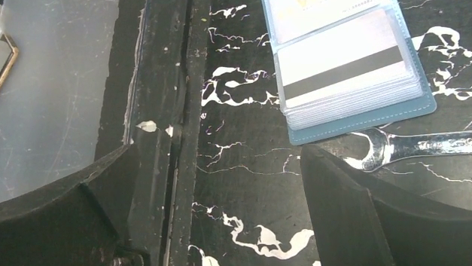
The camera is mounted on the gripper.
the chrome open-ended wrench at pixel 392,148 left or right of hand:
right
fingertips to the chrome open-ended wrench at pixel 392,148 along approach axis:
0.04 m
